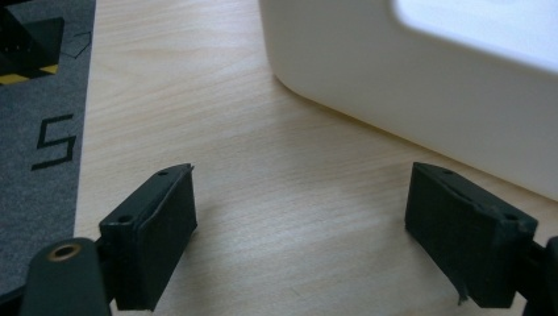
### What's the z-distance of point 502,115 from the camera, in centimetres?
8 cm

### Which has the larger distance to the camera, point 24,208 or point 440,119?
point 24,208

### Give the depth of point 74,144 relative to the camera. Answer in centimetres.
85 cm

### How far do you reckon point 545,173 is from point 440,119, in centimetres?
4 cm

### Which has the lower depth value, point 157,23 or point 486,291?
point 486,291

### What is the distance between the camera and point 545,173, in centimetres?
9 cm

